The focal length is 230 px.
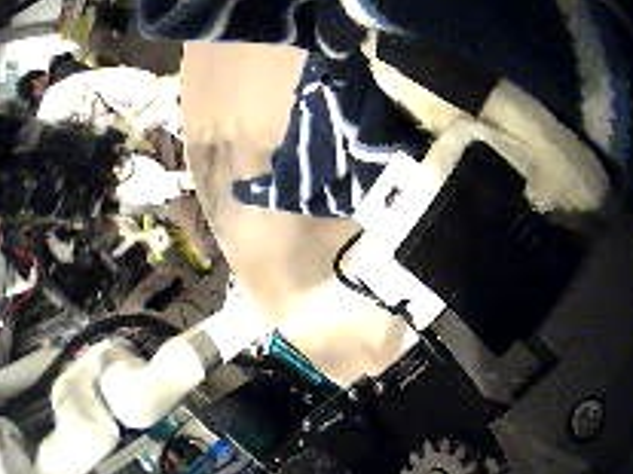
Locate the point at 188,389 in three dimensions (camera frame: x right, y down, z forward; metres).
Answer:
(-0.208, 0.257, 0.295)

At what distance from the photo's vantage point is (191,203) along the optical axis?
722 millimetres

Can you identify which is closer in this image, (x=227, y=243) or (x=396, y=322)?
(x=396, y=322)

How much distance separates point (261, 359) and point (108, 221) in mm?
447

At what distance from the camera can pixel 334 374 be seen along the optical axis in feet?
1.038

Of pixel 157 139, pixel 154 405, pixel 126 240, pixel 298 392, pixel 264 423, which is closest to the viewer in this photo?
pixel 126 240

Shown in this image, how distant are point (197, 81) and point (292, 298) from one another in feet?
1.240

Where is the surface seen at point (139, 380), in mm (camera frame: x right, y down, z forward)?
(-261, 216, 240)

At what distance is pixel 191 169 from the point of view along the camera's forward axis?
360 mm

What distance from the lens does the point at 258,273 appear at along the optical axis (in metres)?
0.342

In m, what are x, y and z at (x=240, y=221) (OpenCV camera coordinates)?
(-0.114, -0.024, 0.333)

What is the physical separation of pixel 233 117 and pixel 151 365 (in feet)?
1.312

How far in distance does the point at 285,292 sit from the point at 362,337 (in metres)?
0.124

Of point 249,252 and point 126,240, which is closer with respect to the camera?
point 126,240

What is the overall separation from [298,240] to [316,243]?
26mm

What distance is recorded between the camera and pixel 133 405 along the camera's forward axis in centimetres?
21.4

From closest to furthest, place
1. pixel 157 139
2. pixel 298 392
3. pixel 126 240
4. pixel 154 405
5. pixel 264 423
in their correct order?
1. pixel 126 240
2. pixel 154 405
3. pixel 264 423
4. pixel 298 392
5. pixel 157 139

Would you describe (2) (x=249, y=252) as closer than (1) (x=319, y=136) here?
No

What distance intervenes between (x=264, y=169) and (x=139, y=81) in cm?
71.1

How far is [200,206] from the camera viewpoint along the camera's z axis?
736 millimetres

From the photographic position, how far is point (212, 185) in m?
0.343

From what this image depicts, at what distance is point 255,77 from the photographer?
255mm

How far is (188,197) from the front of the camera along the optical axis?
72.1 cm
